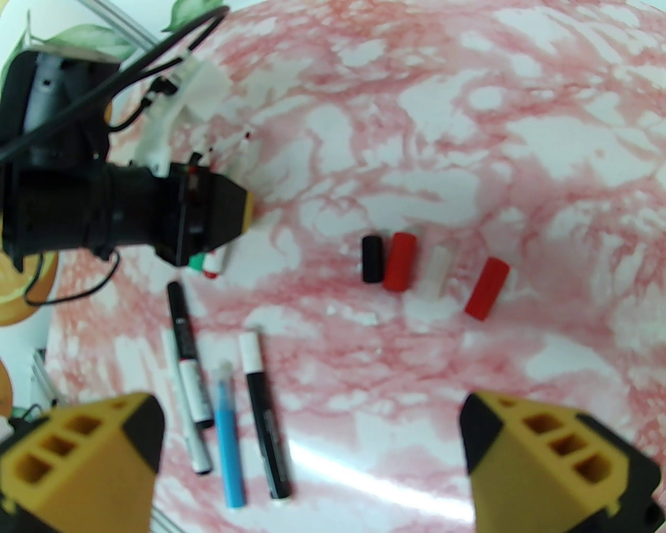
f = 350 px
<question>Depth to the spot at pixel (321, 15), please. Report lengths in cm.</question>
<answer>Roughly 35.3 cm</answer>
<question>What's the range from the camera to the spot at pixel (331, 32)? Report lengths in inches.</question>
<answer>Roughly 13.1 in</answer>
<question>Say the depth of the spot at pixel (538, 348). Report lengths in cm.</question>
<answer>Roughly 17.2 cm</answer>
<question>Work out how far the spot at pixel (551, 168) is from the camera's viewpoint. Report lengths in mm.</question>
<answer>Roughly 194 mm</answer>
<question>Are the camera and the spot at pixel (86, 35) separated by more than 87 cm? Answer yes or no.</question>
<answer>No</answer>
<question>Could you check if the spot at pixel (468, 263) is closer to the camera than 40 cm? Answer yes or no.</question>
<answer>Yes</answer>
